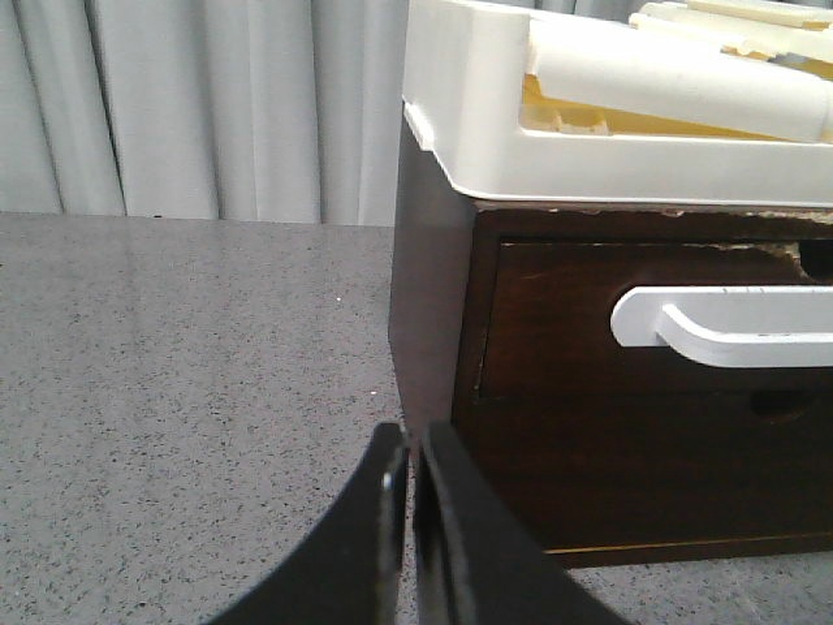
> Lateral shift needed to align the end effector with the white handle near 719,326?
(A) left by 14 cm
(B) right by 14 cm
B
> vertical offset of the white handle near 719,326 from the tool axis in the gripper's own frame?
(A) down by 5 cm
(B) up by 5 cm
A
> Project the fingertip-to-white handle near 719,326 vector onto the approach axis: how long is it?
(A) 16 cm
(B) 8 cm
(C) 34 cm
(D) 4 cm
A
